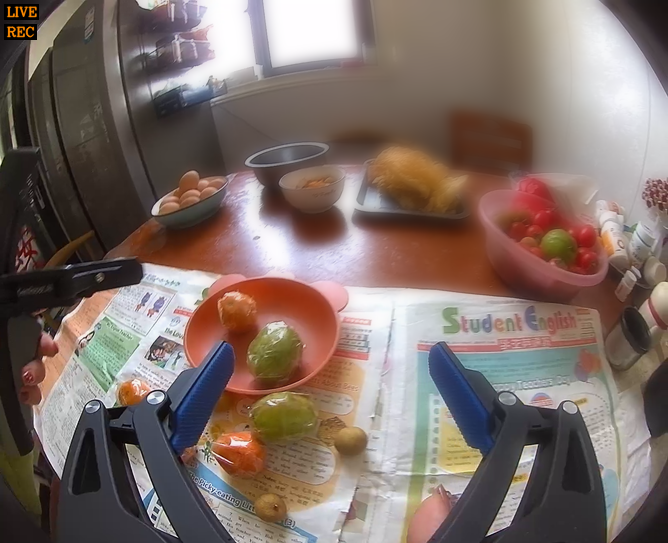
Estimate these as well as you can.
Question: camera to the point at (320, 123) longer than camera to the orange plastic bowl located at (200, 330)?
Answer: Yes.

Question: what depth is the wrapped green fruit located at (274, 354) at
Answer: Approximately 19.2 cm.

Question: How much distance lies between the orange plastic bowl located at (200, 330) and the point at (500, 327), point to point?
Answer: Approximately 31.3 cm.

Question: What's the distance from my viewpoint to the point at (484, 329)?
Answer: Approximately 22.2 cm.

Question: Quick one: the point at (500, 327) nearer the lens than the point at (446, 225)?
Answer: Yes.

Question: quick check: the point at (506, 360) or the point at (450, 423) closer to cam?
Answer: The point at (450, 423).

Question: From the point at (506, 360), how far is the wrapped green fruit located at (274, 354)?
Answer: Approximately 21.5 cm.

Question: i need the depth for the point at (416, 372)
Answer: Approximately 20.6 cm.

